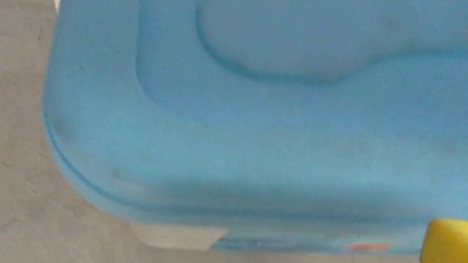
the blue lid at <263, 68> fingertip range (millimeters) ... 63
